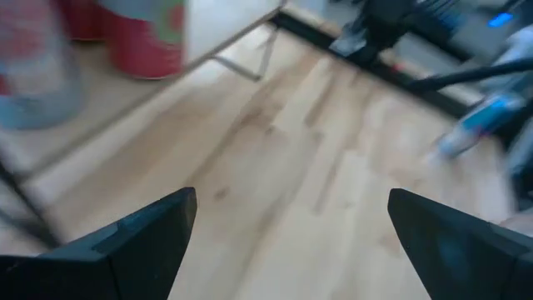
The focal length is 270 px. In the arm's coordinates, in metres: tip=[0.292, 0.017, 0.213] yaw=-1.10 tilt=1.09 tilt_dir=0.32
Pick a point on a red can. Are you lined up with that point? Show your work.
Red can: at (143, 22)
Where the gripper would land if it went straight down: below the image
Offset right in the image ≈ -0.098 m
Offset up in the image ≈ 0.136 m
Image right, in the arm's axes = (cos(yaw), sin(yaw)) = (cos(-1.10), sin(-1.10)) = (0.454, -0.891)
Image up, in the arm's axes = (-sin(yaw), cos(yaw)) = (0.891, 0.454)
Move = offset right × image right + offset up × image up = -0.098 × (0.454, -0.891) + 0.136 × (0.891, 0.454) = (0.077, 0.149) m
New position = tip + move = (0.292, 0.017) + (0.077, 0.149) = (0.369, 0.166) m
Distance to move = √(0.077² + 0.149²) = 0.168 m
Lined up (within 0.02 m)? 0.168 ≥ 0.02, so no
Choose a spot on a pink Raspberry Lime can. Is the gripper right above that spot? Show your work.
Pink Raspberry Lime can: at (42, 101)
Where the gripper would land if it went straight down: below the image
Offset right in the image ≈ -0.142 m
Offset up in the image ≈ 0.076 m
Image right, in the arm's axes = (cos(yaw), sin(yaw)) = (cos(-1.10), sin(-1.10)) = (0.454, -0.891)
Image up, in the arm's axes = (-sin(yaw), cos(yaw)) = (0.891, 0.454)
Move = offset right × image right + offset up × image up = -0.142 × (0.454, -0.891) + 0.076 × (0.891, 0.454) = (0.003, 0.161) m
New position = tip + move = (0.292, 0.017) + (0.003, 0.161) = (0.295, 0.178) m
Distance to move = √(0.003² + 0.161²) = 0.161 m
Lined up (within 0.02 m)? 0.161 ≥ 0.02, so no
